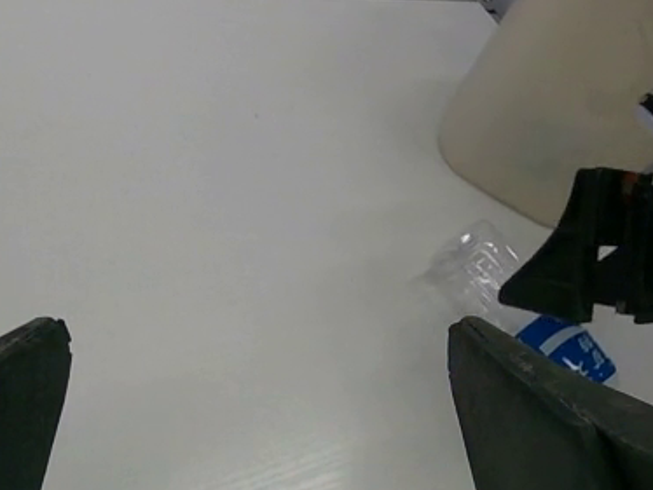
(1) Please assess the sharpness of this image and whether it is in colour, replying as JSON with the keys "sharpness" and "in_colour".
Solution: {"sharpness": "slightly soft", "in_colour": true}
(2) Work out which of the spot at pixel <510, 271> and the spot at pixel <229, 398> is closer to the camera.
Solution: The spot at pixel <229, 398> is closest.
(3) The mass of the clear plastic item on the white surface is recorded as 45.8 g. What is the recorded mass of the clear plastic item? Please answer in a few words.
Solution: 45.8 g
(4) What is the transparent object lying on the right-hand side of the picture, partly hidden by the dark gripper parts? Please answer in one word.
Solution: Bottle
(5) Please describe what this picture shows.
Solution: The picture shows a clear plastic bottle with a blue label lying on a white surface beside a large beige object, with dark gripper parts in the foreground.
